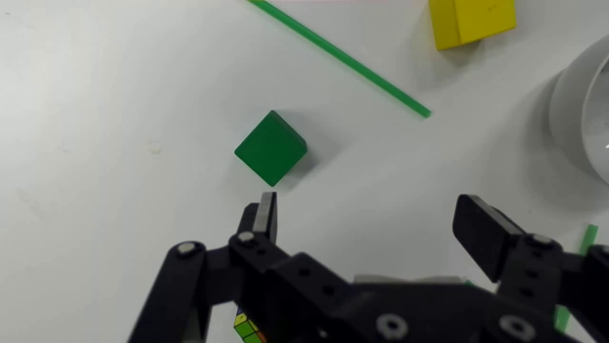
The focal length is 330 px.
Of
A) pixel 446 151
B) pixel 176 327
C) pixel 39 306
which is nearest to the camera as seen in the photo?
pixel 176 327

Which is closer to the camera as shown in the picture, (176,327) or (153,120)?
(176,327)

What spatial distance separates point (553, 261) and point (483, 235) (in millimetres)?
36

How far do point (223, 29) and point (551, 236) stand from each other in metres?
0.43

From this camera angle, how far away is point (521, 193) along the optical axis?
36.7cm

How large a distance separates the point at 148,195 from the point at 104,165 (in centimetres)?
5.5

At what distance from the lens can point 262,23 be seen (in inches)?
12.53

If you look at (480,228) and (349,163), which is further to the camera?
(349,163)

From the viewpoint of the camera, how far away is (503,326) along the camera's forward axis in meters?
0.07

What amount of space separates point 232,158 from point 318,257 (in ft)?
0.49

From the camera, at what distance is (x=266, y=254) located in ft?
0.35

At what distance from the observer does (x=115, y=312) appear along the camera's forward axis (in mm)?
394

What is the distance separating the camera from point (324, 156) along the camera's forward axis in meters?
0.35

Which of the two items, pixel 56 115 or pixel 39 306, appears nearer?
pixel 56 115

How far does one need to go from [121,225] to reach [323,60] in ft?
0.94

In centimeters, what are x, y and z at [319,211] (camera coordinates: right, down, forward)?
(2.2, 4.6, 36.7)

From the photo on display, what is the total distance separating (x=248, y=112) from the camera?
339mm

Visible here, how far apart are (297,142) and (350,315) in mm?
234

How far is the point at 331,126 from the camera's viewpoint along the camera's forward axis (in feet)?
1.13

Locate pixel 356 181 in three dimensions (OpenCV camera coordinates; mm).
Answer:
(62, 12, 360)

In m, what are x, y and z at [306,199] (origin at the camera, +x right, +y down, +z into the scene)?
(0.007, 0.032, 0.364)

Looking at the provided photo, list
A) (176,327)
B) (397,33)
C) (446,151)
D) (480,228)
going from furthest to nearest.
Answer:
(446,151) > (397,33) > (480,228) > (176,327)

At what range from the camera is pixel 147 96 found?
333 mm
